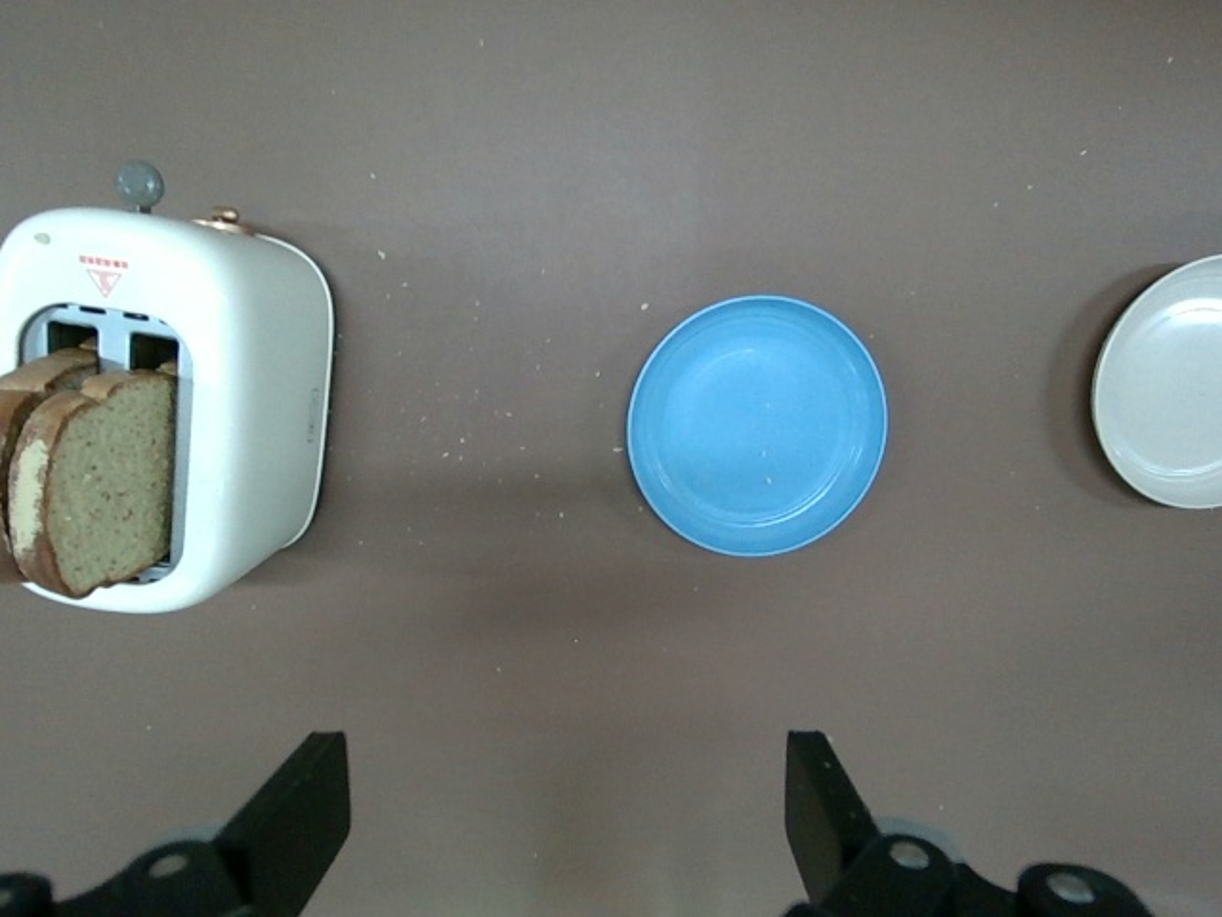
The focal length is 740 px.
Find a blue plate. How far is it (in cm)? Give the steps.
Location: (757, 411)
Endpoints: (629, 426), (886, 426)
Apparent size = 886 − 629 = 257 px
Real size ≈ 19.9 cm
Distance = focal length × real size / apparent size = 740 × 19.9 / 257 = 57.3 cm
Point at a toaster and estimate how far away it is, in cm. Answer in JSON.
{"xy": [210, 295], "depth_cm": 38.9}
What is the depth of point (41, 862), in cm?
62.1
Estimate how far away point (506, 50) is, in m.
0.518
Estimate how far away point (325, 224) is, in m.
0.534
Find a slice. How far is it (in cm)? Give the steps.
Location: (90, 476)
Endpoints: (86, 593), (94, 378)
Apparent size = √((94 − 86)² + (593 − 378)²) = 215 px
Real size ≈ 10.7 cm
Distance = focal length × real size / apparent size = 740 × 10.7 / 215 = 36.8 cm
